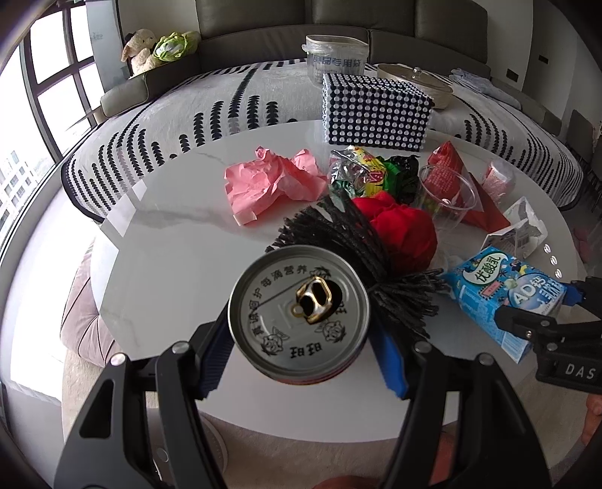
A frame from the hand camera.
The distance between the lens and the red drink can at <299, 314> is 90 mm.
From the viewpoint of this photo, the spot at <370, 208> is 198 mm away.
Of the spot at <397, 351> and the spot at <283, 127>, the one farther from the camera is the spot at <283, 127>.
